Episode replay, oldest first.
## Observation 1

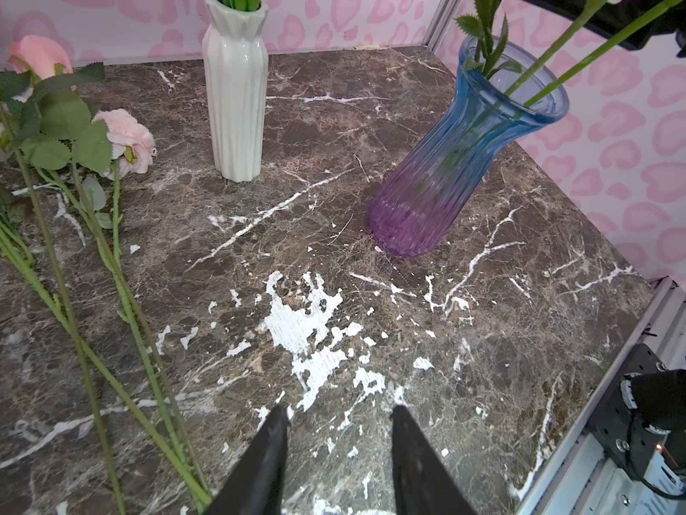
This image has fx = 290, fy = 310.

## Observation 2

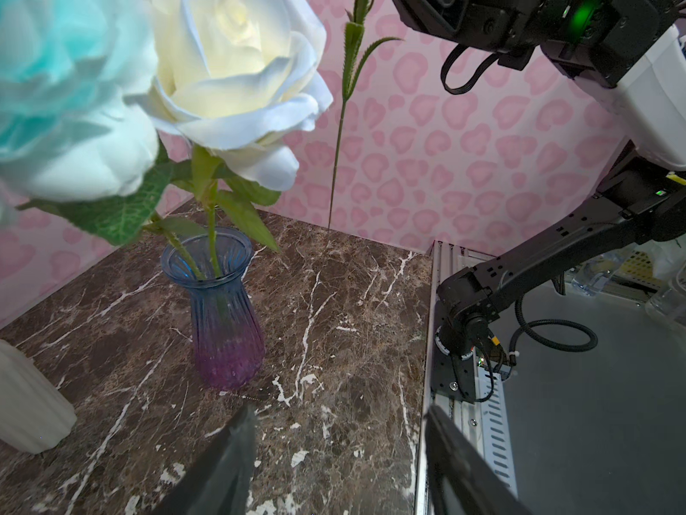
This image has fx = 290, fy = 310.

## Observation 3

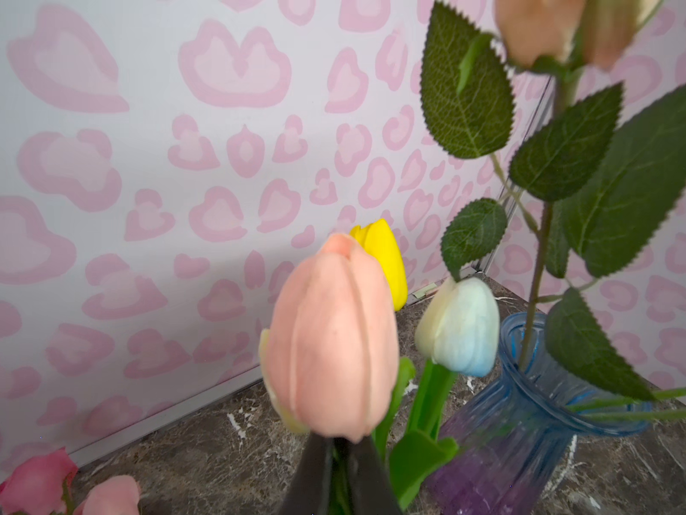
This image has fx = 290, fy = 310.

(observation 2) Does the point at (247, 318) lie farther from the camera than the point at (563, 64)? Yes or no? Yes.
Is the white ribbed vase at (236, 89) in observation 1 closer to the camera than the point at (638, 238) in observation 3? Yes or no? No.
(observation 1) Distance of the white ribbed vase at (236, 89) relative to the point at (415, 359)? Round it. 0.33 metres.
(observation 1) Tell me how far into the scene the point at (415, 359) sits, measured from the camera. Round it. 0.34 metres.
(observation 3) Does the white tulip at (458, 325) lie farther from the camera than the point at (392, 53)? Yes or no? No.
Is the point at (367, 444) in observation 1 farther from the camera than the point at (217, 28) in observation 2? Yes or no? Yes.
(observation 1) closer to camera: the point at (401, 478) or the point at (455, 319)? The point at (401, 478).
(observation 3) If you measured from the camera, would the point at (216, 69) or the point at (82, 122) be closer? The point at (82, 122).
